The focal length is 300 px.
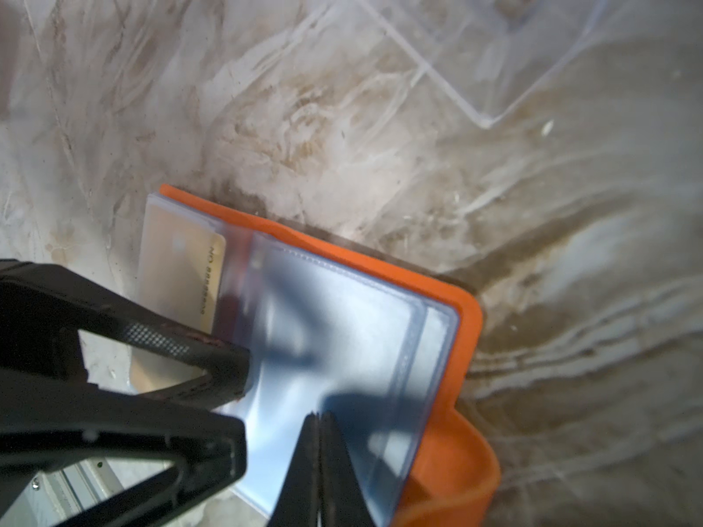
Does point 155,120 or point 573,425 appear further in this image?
point 155,120

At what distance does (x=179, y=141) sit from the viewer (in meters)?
0.130

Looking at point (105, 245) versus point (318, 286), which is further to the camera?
point (105, 245)

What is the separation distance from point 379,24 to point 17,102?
0.329 m

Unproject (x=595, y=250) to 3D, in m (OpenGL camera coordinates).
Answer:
(0.053, 0.003, -0.070)

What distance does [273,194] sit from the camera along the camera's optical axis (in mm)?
107

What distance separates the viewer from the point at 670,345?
0.066m

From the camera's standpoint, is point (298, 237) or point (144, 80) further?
point (144, 80)

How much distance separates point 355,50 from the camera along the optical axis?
0.090m

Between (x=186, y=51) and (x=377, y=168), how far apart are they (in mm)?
108

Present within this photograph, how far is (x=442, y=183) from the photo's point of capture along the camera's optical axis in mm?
82

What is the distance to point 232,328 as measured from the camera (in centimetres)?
10.9

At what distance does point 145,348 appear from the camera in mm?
90

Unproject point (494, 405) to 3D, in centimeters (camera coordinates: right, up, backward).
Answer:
(3.6, -3.4, -8.0)

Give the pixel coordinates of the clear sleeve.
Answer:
(338, 337)

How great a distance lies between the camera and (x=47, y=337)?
8.2cm

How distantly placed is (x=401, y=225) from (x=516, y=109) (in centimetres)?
3.7

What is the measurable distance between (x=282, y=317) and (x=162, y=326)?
39mm
